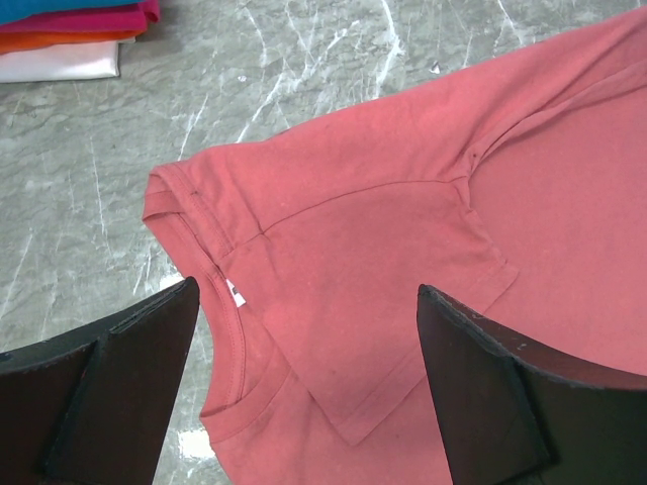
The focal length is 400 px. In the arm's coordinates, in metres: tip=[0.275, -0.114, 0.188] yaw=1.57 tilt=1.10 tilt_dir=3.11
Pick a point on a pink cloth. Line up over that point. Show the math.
Pink cloth: at (126, 17)
Spot straight below the gripper: (306, 312)
Gap right in the picture ≈ -0.149 m
Gap up in the picture ≈ 0.232 m
Picture right, in the arm's axes = (cos(yaw), sin(yaw)) = (cos(1.57), sin(1.57)) = (0.001, 1.000)
Picture up, in the arm's axes = (-sin(yaw), cos(yaw)) = (-1.000, 0.001)
Move = gap right × picture right + gap up × picture up = -0.149 × (0.001, 1.000) + 0.232 × (-1.000, 0.001) = (-0.232, -0.149) m
Target = tip + move = (0.275, -0.114) + (-0.232, -0.149) = (0.043, -0.263) m
Length of the move = √((-0.232)² + (-0.149)²) = 0.276 m
Lined up before the move (within 0.02 m)? 0.276 ≥ 0.02, so no
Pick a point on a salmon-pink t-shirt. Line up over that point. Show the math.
Salmon-pink t-shirt: at (327, 219)
Spot straight below the gripper: (306, 312)
Gap right in the picture ≈ 0.017 m
Gap up in the picture ≈ 0.077 m
Picture right, in the arm's axes = (cos(yaw), sin(yaw)) = (cos(1.57), sin(1.57)) = (0.001, 1.000)
Picture up, in the arm's axes = (-sin(yaw), cos(yaw)) = (-1.000, 0.001)
Move = gap right × picture right + gap up × picture up = 0.017 × (0.001, 1.000) + 0.077 × (-1.000, 0.001) = (-0.077, 0.017) m
Target = tip + move = (0.275, -0.114) + (-0.077, 0.017) = (0.198, -0.097) m
Length of the move = √((-0.077)² + 0.017²) = 0.079 m
Lined up before the move (within 0.02 m)? 0.079 ≥ 0.02, so no
